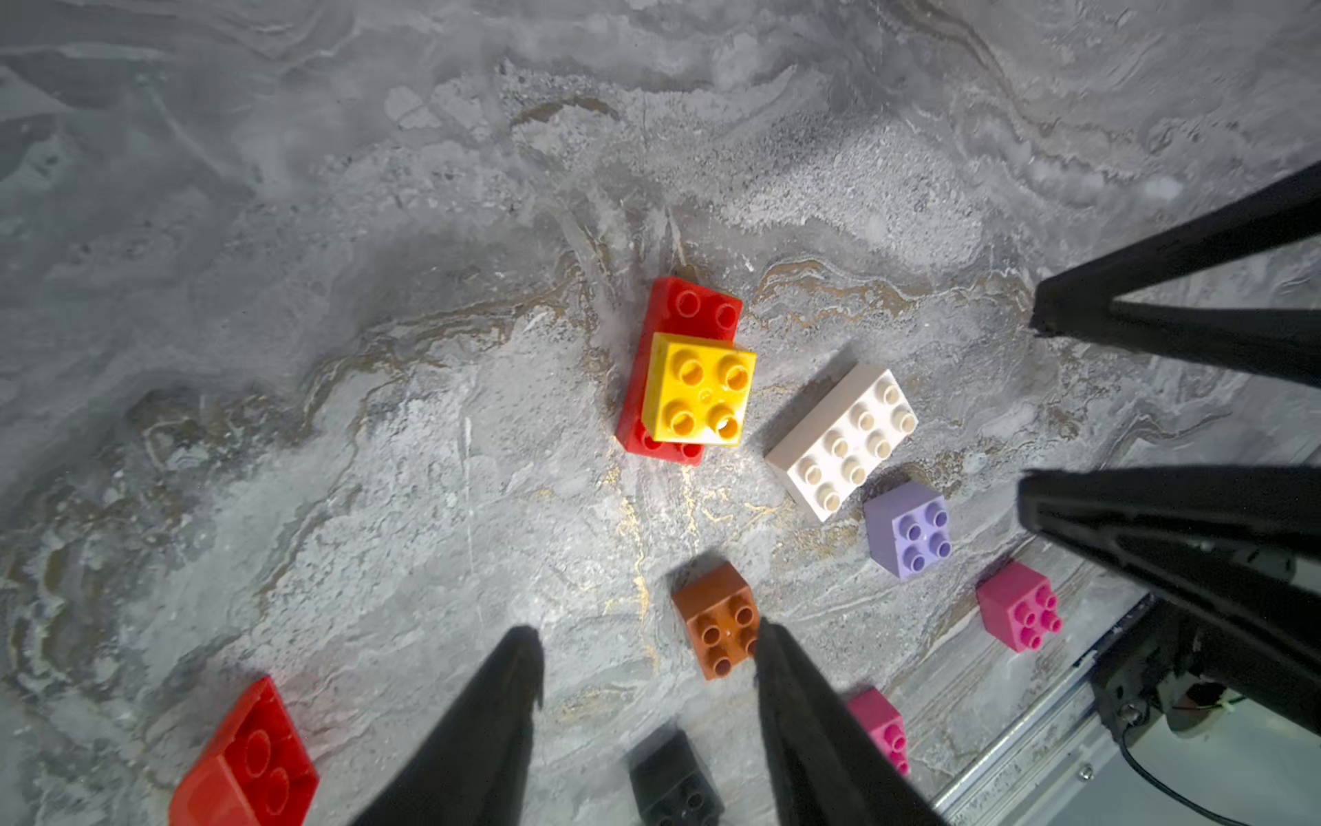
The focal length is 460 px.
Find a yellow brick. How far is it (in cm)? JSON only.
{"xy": [699, 374], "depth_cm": 15.3}
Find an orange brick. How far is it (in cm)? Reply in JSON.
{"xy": [717, 609], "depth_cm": 19.7}
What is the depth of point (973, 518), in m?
0.256
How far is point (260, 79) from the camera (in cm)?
14.0
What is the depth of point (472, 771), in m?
0.067
